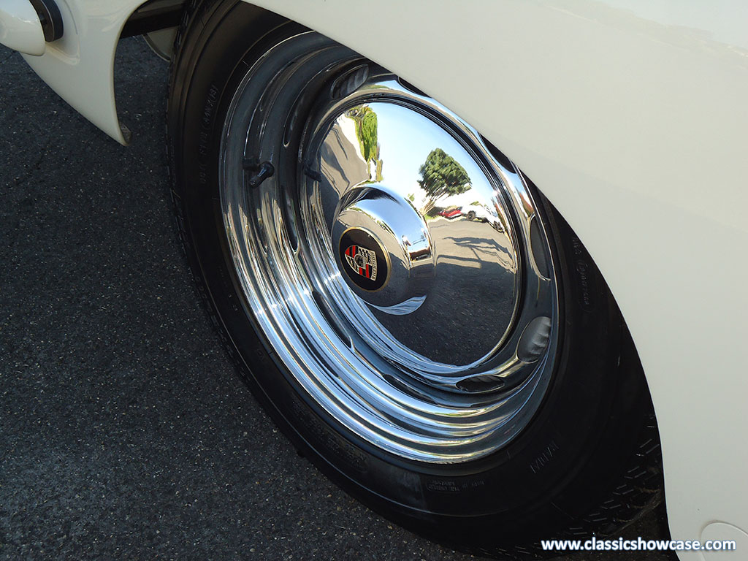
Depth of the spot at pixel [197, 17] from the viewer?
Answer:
0.854 m from the camera.
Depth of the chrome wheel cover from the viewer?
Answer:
0.878 m from the camera.
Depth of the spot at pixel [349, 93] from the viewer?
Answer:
0.893 m from the camera.
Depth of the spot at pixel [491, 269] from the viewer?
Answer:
0.851 m from the camera.
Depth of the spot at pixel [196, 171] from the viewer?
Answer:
0.937 m from the camera.
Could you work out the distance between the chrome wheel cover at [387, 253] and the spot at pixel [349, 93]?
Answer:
I'd say 0.143 m.
